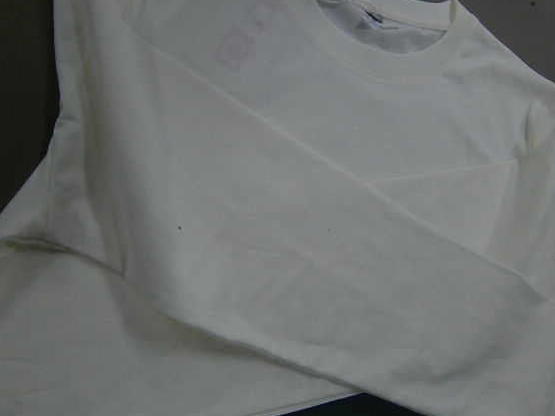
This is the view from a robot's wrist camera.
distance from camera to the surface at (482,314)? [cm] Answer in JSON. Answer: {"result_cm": 36.0}
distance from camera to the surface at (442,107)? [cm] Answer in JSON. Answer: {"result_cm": 39.3}
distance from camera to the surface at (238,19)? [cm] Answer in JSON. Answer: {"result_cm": 32.4}
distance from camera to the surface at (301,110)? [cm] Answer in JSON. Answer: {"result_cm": 33.3}
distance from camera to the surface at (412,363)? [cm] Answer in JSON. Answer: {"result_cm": 33.3}
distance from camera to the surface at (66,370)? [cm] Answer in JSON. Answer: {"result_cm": 24.7}
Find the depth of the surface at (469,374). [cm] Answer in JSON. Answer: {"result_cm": 35.1}
